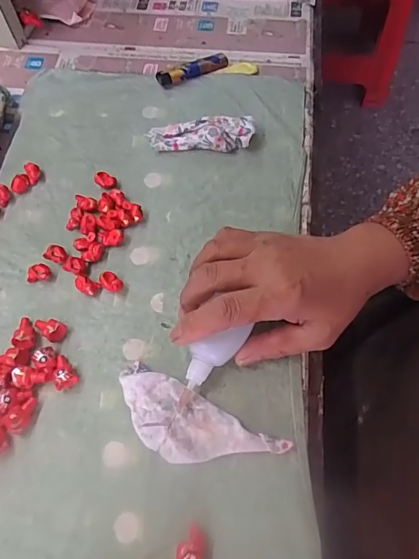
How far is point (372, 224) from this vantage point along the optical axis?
35.6 centimetres

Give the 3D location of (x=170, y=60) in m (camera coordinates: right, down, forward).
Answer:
(-0.044, -0.249, 0.482)

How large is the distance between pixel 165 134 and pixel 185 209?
0.09 metres

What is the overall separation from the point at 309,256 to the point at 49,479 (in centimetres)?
24.5

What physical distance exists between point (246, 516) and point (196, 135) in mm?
325

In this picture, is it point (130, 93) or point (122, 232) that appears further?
point (130, 93)

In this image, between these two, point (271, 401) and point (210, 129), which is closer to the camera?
point (271, 401)

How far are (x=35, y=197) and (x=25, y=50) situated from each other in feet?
0.69

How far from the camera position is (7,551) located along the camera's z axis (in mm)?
300

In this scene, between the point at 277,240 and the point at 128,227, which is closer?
the point at 277,240

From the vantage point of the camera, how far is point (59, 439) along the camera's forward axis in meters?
0.33

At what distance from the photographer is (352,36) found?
4.568ft

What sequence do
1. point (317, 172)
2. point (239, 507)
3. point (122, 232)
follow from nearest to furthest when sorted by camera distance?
point (239, 507) < point (122, 232) < point (317, 172)

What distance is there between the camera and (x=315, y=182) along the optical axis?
128.1cm

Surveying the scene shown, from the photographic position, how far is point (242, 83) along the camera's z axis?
45.8cm

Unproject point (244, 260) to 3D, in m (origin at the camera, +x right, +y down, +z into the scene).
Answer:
(0.026, -0.016, 0.323)

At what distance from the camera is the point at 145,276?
1.248ft

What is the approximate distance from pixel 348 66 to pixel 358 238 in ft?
3.74

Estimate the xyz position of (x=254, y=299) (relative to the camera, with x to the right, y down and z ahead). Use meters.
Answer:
(0.032, 0.013, 0.303)

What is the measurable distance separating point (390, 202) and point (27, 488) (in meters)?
0.36

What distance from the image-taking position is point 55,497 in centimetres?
31.3

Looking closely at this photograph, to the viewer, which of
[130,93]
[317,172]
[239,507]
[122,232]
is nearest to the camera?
[239,507]

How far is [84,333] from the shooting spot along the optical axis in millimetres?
361
